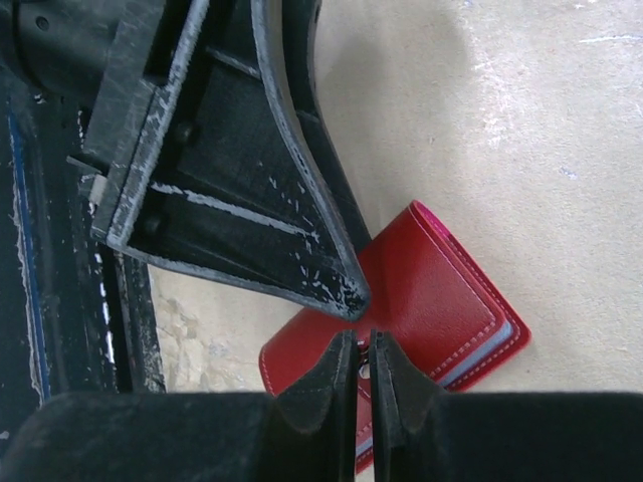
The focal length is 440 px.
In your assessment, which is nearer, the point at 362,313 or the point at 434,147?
the point at 362,313

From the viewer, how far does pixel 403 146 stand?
20.6 centimetres

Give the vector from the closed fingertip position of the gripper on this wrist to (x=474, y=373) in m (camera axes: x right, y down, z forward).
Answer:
(0.042, 0.011, 0.010)

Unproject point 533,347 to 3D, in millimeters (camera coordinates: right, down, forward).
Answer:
(91, 46, 177)

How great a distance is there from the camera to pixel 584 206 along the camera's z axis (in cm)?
17.0

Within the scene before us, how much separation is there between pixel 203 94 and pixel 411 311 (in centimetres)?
10.0

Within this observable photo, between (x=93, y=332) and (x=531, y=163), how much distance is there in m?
0.276

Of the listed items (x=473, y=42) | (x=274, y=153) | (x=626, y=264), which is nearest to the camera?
(x=274, y=153)

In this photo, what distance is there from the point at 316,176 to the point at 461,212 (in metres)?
0.086

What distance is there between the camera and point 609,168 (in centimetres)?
16.6

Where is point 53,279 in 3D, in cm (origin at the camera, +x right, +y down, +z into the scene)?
(-17.6, 2.6, 30.8)

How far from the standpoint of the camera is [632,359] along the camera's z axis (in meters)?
0.160

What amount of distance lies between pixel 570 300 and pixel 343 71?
153 mm

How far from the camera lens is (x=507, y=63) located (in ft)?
0.609

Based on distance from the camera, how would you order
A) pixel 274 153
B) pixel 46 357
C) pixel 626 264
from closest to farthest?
1. pixel 274 153
2. pixel 626 264
3. pixel 46 357

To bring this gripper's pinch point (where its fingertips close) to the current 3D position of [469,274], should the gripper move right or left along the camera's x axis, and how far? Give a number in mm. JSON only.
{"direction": "right", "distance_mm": 38}

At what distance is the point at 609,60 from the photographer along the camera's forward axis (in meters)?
0.167

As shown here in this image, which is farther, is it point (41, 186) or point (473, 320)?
point (41, 186)

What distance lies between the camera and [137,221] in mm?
135

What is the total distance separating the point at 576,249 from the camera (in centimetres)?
17.1

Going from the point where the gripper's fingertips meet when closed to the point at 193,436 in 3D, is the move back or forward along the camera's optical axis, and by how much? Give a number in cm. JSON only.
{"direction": "back", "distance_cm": 11.2}

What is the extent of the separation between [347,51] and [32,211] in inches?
9.52

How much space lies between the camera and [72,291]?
30.1 cm

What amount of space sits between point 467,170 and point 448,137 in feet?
0.060

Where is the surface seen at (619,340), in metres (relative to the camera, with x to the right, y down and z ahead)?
(0.120, 0.041, 0.163)

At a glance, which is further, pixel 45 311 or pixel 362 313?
pixel 45 311

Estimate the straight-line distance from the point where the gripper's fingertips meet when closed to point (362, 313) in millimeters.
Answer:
14
